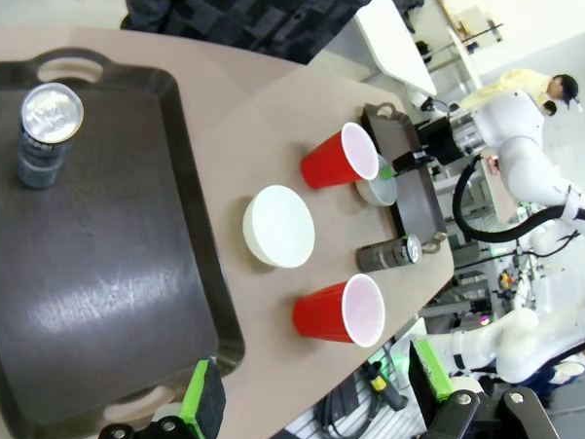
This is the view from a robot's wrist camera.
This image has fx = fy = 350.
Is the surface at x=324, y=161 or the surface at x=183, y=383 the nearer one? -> the surface at x=183, y=383
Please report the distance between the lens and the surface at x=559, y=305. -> 1.614 meters
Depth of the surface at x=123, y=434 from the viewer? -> 0.082 meters
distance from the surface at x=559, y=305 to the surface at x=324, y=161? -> 1.943 meters
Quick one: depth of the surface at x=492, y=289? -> 2.074 meters
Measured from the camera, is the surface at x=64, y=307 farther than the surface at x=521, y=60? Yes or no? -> no
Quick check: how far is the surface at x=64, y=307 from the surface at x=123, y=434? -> 0.265 meters
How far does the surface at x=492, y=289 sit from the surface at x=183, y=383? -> 2.277 meters
